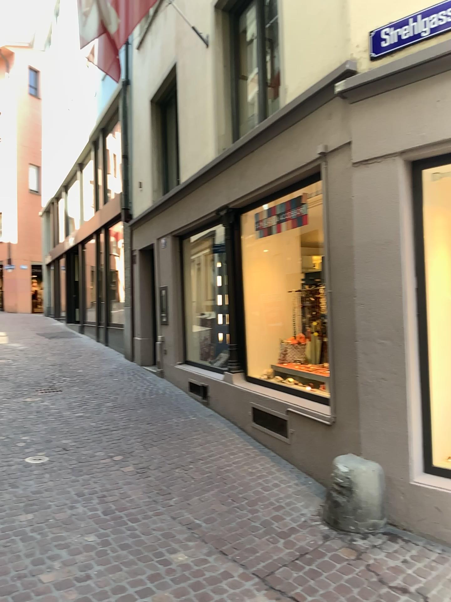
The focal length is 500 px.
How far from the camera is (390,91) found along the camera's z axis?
3523 millimetres

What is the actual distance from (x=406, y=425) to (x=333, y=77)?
8.53 feet

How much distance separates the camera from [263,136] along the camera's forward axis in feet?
16.2

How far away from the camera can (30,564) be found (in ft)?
9.92

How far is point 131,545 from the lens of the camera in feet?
10.8

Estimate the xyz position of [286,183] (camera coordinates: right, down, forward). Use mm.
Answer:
(585, -1126, 4879)

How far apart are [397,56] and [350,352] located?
212cm

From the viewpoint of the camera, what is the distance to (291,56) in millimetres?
4488

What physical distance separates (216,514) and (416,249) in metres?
2.41

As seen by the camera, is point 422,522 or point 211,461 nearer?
point 422,522

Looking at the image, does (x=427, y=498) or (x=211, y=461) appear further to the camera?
(x=211, y=461)

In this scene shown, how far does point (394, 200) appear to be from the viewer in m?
3.53

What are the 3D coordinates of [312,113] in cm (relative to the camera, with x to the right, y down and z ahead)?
(73, -158, 425)

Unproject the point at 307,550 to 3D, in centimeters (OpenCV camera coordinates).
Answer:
(53, 164, 327)

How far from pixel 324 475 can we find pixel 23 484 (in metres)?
2.50

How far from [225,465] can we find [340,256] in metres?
2.23

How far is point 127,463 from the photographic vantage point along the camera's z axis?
15.6ft

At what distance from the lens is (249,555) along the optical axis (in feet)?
10.5

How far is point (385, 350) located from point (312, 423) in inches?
44.2

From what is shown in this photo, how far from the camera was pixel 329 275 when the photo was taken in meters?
4.03
